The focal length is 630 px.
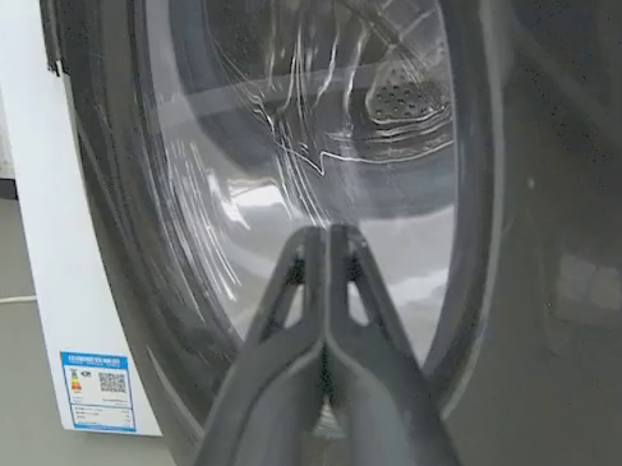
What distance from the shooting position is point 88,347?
62.6 cm

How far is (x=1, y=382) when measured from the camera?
795 mm

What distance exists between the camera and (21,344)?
0.85 metres

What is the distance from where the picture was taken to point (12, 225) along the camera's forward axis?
1117mm

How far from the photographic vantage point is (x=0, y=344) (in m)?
0.85

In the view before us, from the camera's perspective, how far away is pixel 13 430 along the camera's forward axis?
728mm

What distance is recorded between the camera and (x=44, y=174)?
0.53 meters

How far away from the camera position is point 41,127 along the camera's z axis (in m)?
0.51
